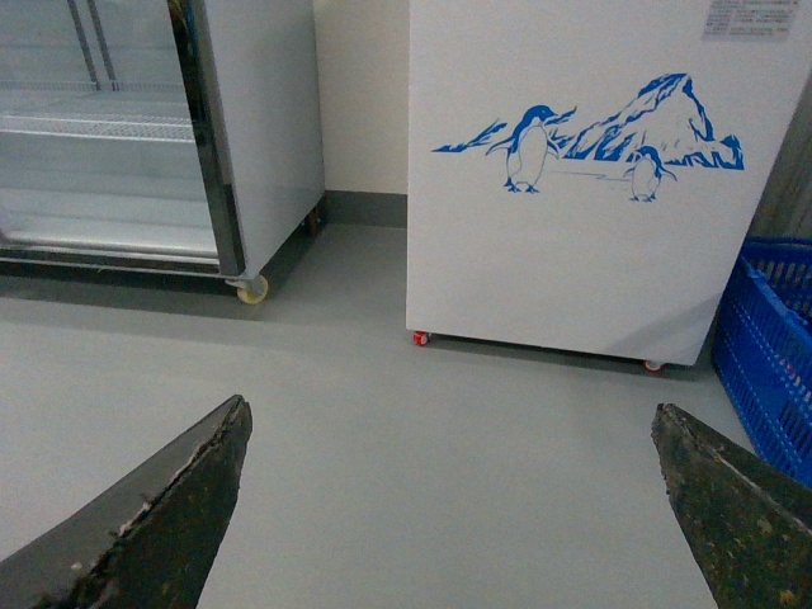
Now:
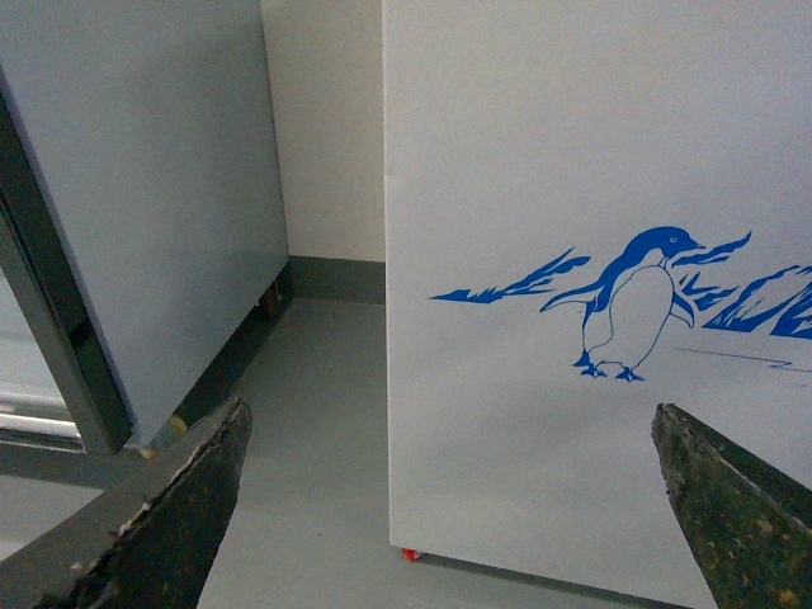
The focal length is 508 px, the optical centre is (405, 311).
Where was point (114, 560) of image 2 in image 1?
on the gripper
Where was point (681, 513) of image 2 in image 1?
on the gripper
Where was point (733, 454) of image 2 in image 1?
on the gripper
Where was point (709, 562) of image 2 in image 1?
on the gripper
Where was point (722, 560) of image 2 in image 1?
on the gripper
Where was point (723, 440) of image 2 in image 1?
on the gripper
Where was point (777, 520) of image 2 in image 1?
on the gripper
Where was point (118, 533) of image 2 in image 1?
on the gripper
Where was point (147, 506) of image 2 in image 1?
on the gripper
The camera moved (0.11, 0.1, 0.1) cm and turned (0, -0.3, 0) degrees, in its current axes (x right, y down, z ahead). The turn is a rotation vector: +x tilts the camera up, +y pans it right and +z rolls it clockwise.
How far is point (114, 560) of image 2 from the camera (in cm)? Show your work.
In image 1: it moves with the camera, so can't triangulate
Estimated depth ≈ 6.1 cm
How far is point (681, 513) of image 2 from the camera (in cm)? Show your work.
In image 1: it moves with the camera, so can't triangulate
Estimated depth ≈ 9.0 cm
